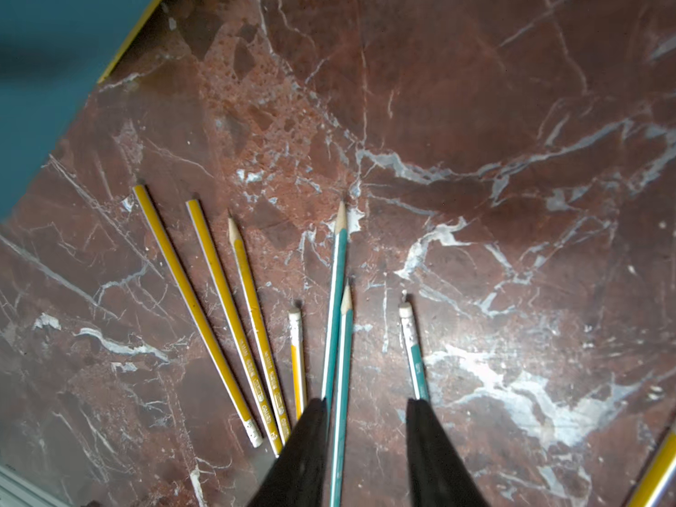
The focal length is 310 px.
For the fingertips to be even with the yellow pencil near [152, 217], the arm must advance 5.1 in.
Right now, the teal pencil near [346, 295] is 2.9 in from the gripper tips.
To center on the yellow pencil near [152, 217], the arm must translate left.
